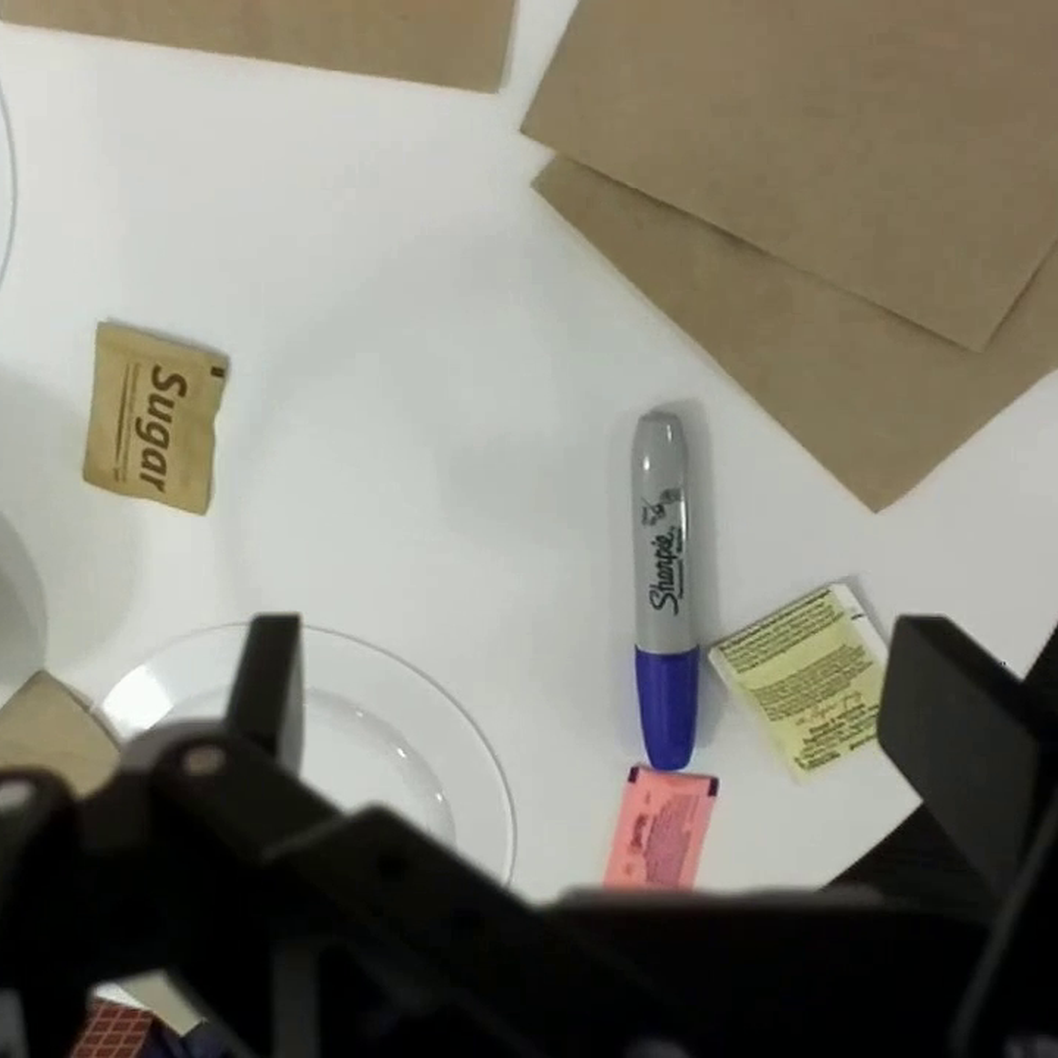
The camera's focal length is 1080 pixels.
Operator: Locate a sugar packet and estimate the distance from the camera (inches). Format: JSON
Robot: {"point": [155, 420], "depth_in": 15}
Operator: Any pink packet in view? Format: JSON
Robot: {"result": true}
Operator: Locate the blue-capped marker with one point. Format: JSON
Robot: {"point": [664, 588]}
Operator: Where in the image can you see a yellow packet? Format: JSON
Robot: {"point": [805, 675]}
